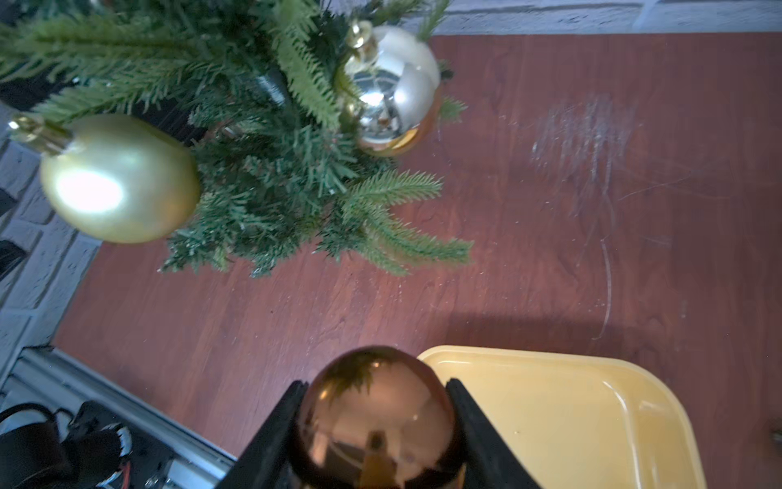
- gripper approach offset of the yellow tray at <550, 415>: 131 mm
- jaw alignment to the yellow tray at <550, 415>: right by 191 mm and down by 211 mm
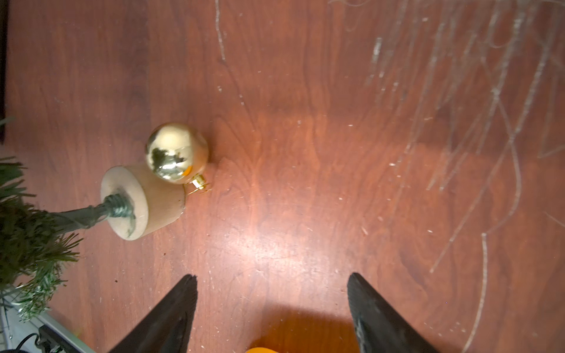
- gripper approach offset of the gold bauble at <177, 153>: 99 mm
- jaw alignment to the gold bauble at <177, 153>: left by 85 mm and up by 25 mm
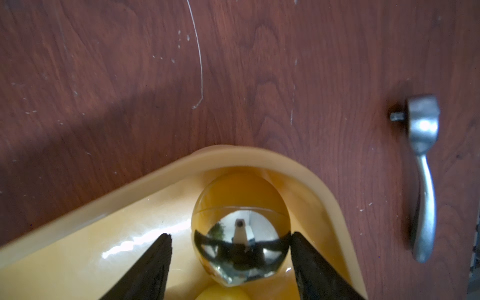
- gripper approach offset of the grey metal handle at <423, 168>: 48 mm
- jaw alignment to the grey metal handle at <423, 168>: right by 147 mm and up by 16 mm
